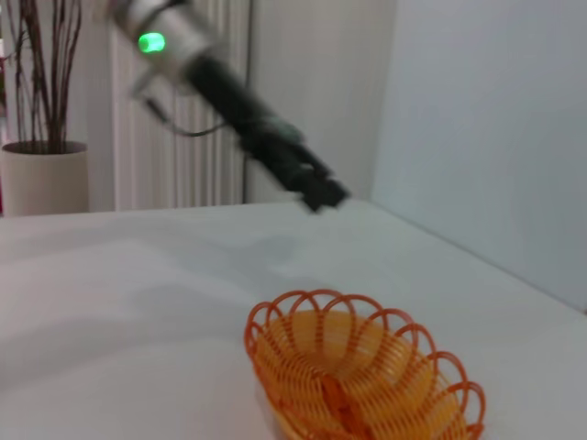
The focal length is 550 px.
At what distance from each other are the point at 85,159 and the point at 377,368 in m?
1.71

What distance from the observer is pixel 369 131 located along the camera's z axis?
1.01 metres

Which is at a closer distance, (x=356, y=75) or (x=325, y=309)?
(x=325, y=309)

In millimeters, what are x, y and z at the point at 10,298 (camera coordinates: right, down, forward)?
(-241, 64, 468)

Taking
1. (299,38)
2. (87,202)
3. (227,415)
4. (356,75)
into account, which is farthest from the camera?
(87,202)

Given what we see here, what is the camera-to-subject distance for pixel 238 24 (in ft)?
4.86

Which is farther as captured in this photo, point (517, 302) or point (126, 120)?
point (126, 120)

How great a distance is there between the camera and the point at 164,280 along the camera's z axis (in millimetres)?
522

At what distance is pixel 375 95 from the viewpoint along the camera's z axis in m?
0.98

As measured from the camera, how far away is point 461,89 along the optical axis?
0.67 meters

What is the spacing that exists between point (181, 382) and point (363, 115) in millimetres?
743

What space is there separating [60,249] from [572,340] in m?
0.49

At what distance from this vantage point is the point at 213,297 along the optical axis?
1.617ft

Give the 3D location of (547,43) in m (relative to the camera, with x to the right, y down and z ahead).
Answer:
(0.244, -0.176, 0.554)

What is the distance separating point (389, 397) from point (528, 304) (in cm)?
24.8

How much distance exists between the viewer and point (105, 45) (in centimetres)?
152.3

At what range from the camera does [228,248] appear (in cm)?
61.0

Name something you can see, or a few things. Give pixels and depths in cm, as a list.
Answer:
- potted plant [41, 165]: 180.7 cm
